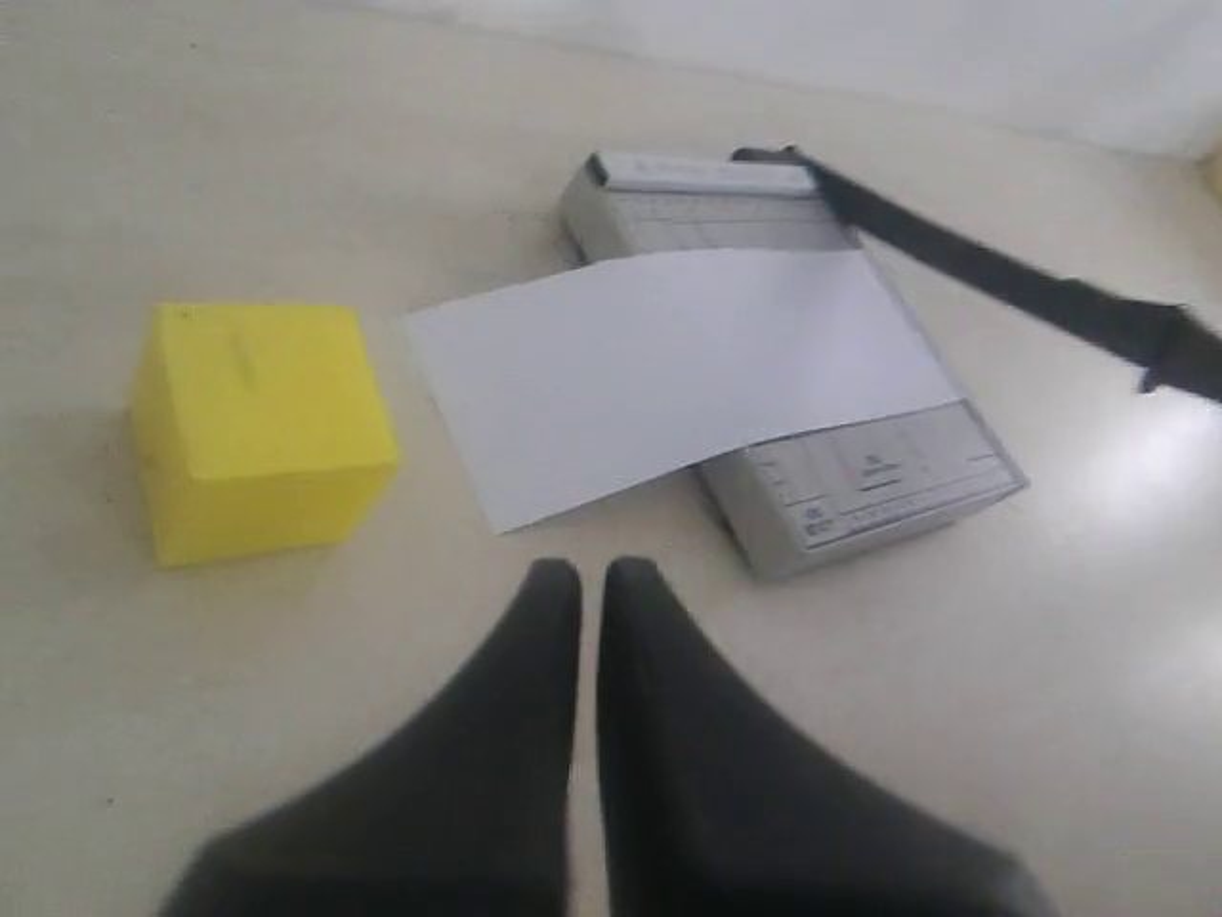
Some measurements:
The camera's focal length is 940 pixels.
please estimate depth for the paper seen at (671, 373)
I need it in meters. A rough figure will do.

0.42

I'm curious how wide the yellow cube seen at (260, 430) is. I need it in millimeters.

82

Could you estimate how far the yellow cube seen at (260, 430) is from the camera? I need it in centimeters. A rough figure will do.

28

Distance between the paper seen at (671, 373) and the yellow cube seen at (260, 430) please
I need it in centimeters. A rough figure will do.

19

